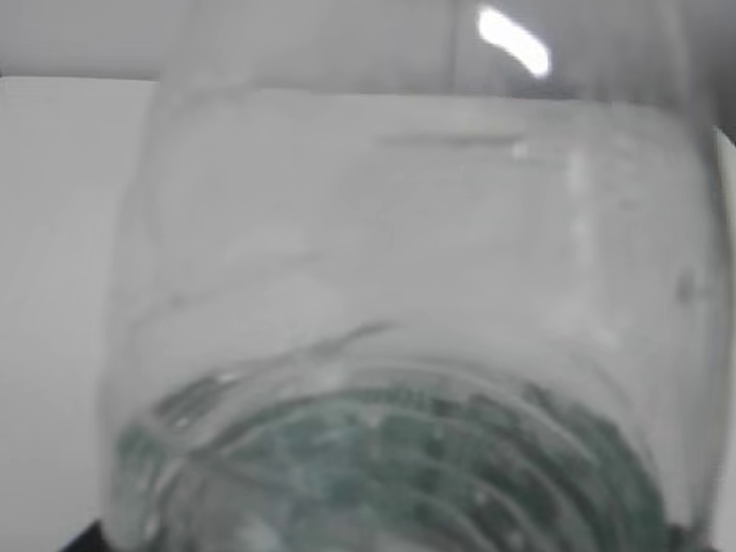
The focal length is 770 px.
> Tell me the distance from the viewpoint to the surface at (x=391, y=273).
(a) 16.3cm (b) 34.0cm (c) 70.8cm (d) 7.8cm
b
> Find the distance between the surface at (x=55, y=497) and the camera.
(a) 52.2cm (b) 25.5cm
b
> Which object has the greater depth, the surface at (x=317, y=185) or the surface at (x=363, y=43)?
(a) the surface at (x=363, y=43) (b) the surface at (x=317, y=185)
a
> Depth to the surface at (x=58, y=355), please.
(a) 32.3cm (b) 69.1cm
a
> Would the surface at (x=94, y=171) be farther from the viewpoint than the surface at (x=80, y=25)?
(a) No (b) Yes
a
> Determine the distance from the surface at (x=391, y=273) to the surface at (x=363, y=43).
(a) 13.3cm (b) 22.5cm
b
